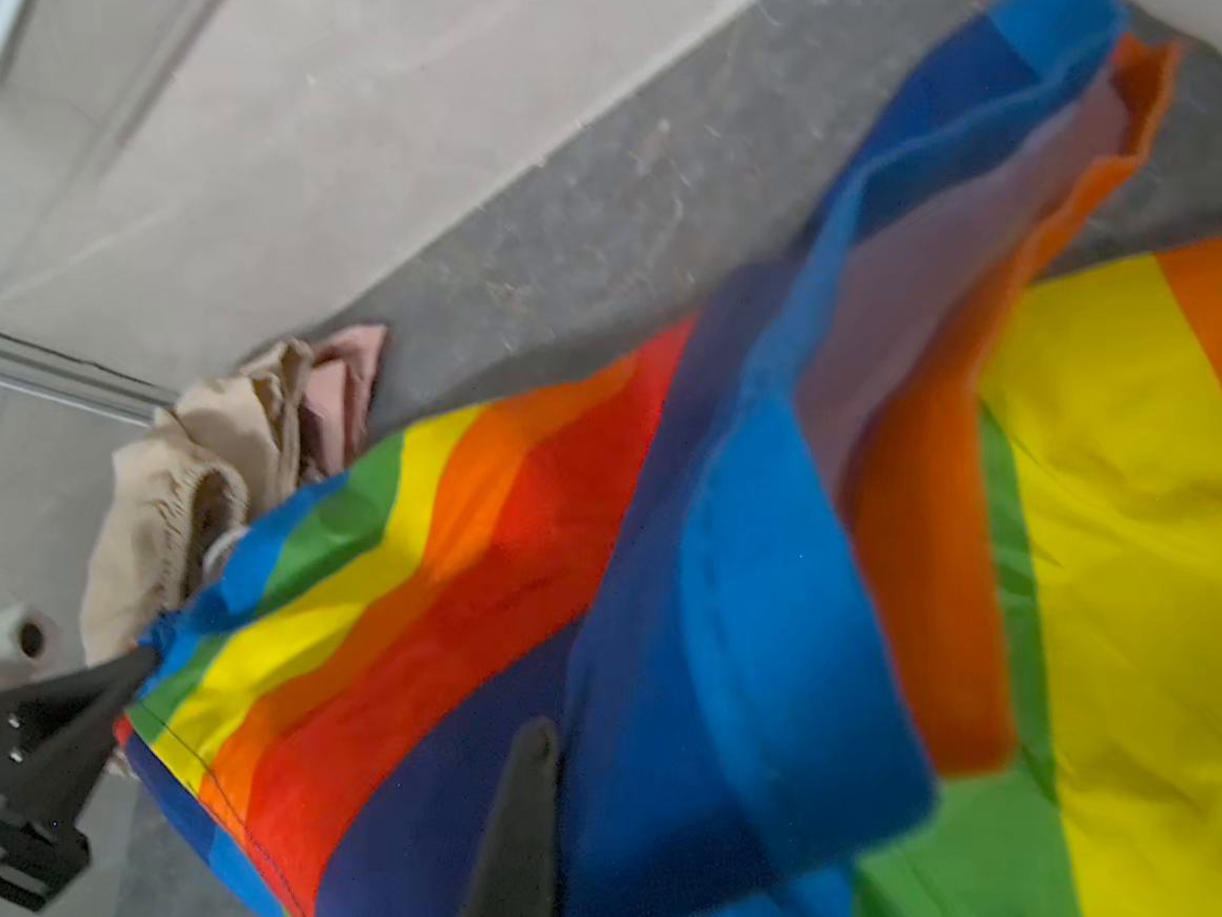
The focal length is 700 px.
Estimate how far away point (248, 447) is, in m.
0.535
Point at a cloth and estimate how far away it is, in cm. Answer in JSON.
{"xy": [265, 429], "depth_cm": 53.1}
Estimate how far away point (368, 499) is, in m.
0.394
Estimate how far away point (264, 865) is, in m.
0.282
